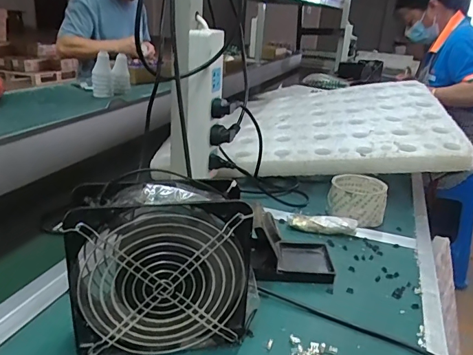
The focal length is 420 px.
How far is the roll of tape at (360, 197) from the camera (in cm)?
65.1
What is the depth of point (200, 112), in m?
0.601
